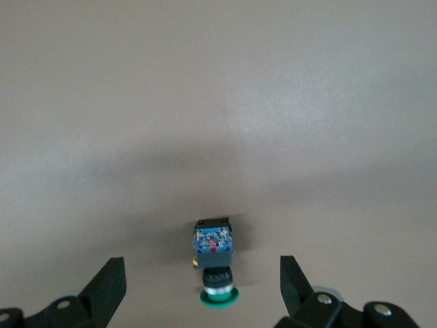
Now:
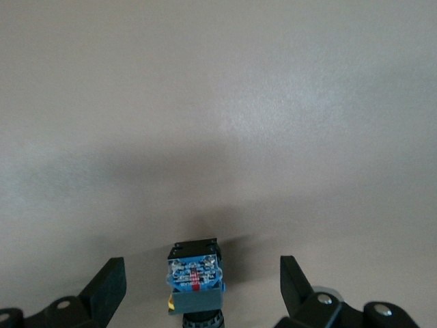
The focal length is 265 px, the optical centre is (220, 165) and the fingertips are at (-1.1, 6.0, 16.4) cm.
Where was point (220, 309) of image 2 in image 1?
[229, 267]
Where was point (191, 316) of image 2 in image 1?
[209, 270]
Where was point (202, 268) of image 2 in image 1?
[218, 236]
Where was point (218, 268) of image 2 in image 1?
[229, 237]
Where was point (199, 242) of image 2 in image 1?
[215, 219]
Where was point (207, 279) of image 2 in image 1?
[221, 244]
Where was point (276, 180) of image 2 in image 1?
[280, 170]
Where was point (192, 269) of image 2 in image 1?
[211, 237]
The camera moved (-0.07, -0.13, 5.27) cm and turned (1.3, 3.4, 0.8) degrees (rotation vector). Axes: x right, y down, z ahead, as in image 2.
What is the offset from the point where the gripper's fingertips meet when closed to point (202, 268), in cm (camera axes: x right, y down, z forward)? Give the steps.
Same point in image 1: (218, 236)
Lens distortion: small
Without the rotation = (218, 236) rotated by (-1.3, -3.4, -0.8) degrees = (203, 243)
Shift in y = 243 − 268 = -25 px
Pixels from centre = 243 − 165 = 78 px
Depth = (focal length × move down − pixels from centre × move ahead) / shift = (265 × (-0.13) − 78 × 5.27) / (-25) = (-34.45 − 411.06) / (-25) = -445.51 / (-25) = 17.8 cm
Right of the camera = (x − centre x) × depth / focal length = (202 − 220) × 17.8 / 265 = -1.2 cm
Down from the camera = (y − centre y) × depth / focal length = (268 − 165) × 17.8 / 265 = 6.9 cm
Offset = (right, down, depth) − fingertips = (-1.2, 6.9, 17.8) − (-1.1, 6.0, 16.4) = (-0.1, 0.9, 1.4) cm
Between the fingers? maybe
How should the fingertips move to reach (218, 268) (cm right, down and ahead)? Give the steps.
Same point in image 1: (229, 237)
Lens distortion: small
Without the rotation = (229, 237) rotated by (-1.3, -3.4, -0.8) degrees = (214, 243)
Shift in y = 243 − 268 = -25 px
Pixels from centre = 243 − 165 = 78 px
Depth = (focal length × move down − pixels from centre × move ahead) / shift = (265 × (-0.13) − 78 × 5.27) / (-25) = (-34.45 − 411.06) / (-25) = -445.51 / (-25) = 17.8 cm
Right of the camera = (x − centre x) × depth / focal length = (218 − 220) × 17.8 / 265 = -0.1 cm
Down from the camera = (y − centre y) × depth / focal length = (268 − 165) × 17.8 / 265 = 6.9 cm
Offset = (right, down, depth) − fingertips = (-0.1, 6.9, 17.8) − (-1.1, 6.0, 16.4) = (1.0, 0.9, 1.4) cm
Between the fingers? maybe
